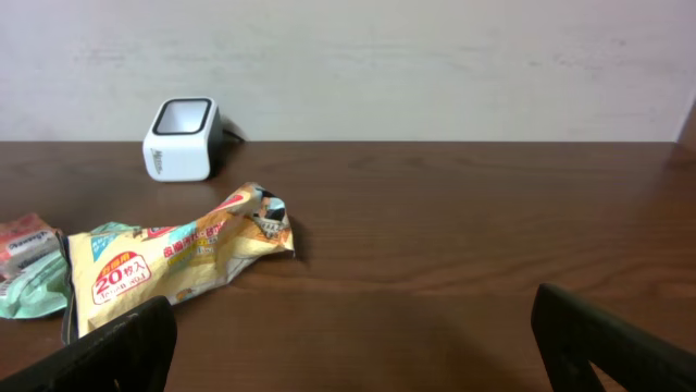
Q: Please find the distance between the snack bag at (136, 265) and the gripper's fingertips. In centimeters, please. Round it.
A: 22cm from the fingertips.
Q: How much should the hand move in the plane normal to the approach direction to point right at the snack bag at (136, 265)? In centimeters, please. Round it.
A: Move 15cm to the left and 8cm down.
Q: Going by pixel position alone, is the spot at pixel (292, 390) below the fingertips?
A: Yes.
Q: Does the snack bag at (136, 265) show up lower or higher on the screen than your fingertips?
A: The snack bag at (136, 265) is higher in the shot.
